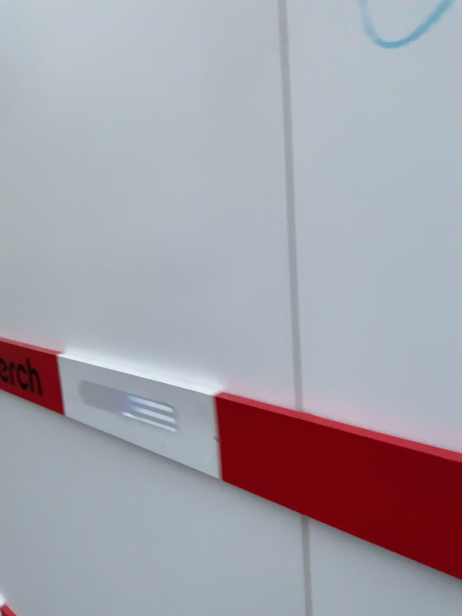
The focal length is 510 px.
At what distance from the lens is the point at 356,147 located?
1.99 ft

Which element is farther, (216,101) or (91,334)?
(91,334)

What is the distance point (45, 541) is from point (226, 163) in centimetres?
125

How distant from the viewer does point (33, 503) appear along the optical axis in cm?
149

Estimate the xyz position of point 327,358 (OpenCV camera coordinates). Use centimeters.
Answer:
(13, 8, 69)

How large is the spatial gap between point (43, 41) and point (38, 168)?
0.26 metres

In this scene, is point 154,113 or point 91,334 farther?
point 91,334

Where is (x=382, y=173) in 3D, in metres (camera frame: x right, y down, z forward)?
(0.17, -0.15, 0.59)

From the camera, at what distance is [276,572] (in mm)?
820

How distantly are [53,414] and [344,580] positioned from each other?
82 centimetres

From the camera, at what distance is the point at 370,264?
62cm

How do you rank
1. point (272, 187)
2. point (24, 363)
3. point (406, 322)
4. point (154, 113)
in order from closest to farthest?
point (406, 322)
point (272, 187)
point (154, 113)
point (24, 363)

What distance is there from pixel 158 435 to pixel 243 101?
589mm

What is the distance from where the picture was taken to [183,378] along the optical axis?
0.90 meters

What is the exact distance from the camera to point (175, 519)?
989 mm

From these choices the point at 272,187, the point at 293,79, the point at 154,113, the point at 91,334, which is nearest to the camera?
the point at 293,79

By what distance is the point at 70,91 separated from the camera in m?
1.01

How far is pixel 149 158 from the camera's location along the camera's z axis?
864 millimetres

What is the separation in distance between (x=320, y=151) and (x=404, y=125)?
0.11 metres

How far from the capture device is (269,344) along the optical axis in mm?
750

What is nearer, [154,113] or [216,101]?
[216,101]

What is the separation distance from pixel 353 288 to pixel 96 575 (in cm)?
105

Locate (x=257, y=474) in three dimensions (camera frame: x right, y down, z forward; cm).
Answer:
(4, 26, 78)
